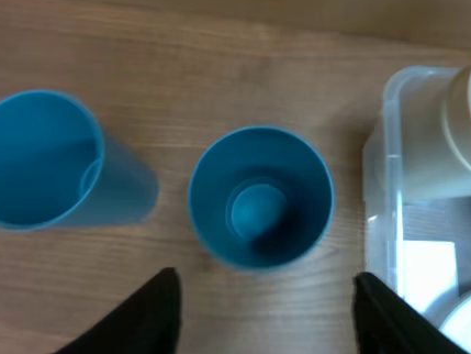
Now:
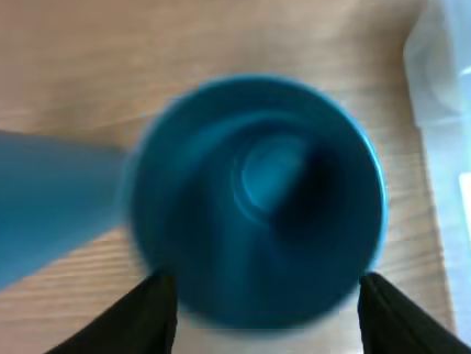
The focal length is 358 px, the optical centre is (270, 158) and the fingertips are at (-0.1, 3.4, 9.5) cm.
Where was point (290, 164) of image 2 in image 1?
[270, 205]
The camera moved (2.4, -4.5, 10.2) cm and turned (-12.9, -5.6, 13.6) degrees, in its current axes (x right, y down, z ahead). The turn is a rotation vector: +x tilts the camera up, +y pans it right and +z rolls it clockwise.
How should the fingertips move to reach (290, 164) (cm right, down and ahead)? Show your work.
Same point in image 1: (270, 205)
Lens distortion: small
Without the rotation = (270, 205) rotated by (12.9, 5.6, -13.6) degrees = (306, 119)
Parallax in y = 119 − 164 = -45 px
Pixels from centre = 119 − 158 = -39 px
Depth = (focal length × move down − pixels from centre × move ahead) / parallax = (358 × (-4.5) − (-39) × 10.2) / (-45) = (-1611 − (-397.8)) / (-45) = -1213.2 / (-45) = 27.0 cm
Right of the camera = (x − centre x) × depth / focal length = (290 − 270) × 27.0 / 358 = 1.5 cm
Down from the camera = (y − centre y) × depth / focal length = (164 − 158) × 27.0 / 358 = 0.5 cm
From the fingertips = (right, down, depth) − fingertips = (1.5, 0.5, 27.0) − (-0.1, 3.4, 9.5) = (1.6, -2.9, 17.5) cm
Would closing now pinch that exact spot? no
